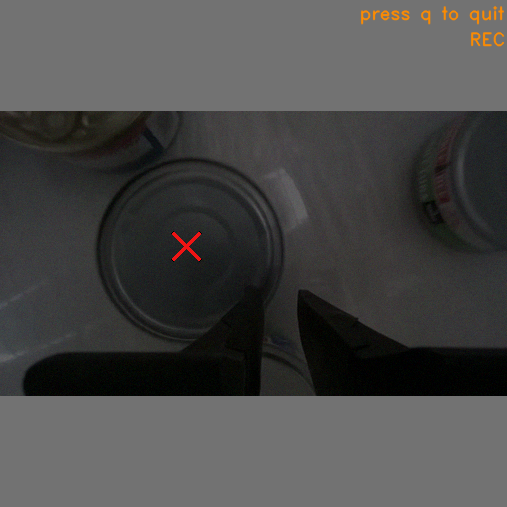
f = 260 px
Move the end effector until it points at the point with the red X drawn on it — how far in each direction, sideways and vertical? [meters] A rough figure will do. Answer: 0.05 metres to the left, then 0.01 metres up
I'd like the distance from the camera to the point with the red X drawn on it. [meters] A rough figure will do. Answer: ~0.14 metres
